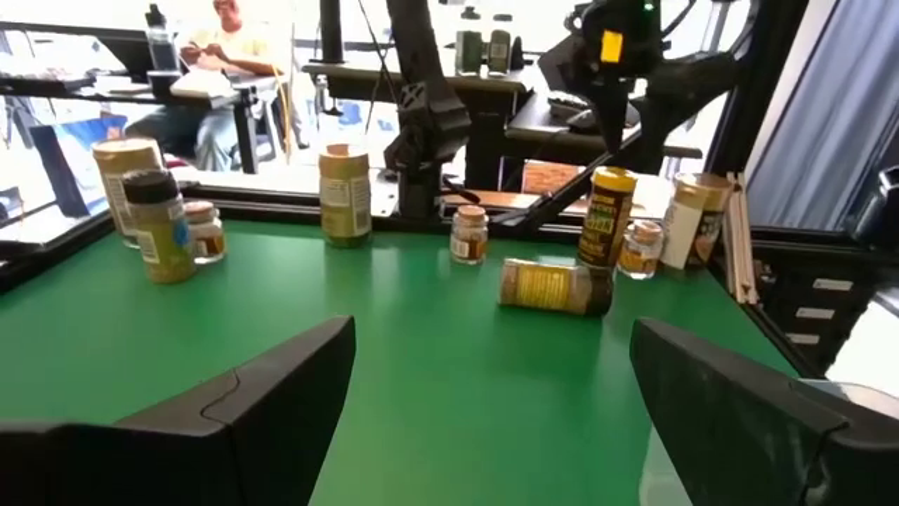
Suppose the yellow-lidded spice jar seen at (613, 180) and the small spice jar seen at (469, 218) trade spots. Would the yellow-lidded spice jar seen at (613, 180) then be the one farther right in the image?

No

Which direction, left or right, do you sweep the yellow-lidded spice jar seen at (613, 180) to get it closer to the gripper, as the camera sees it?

Left

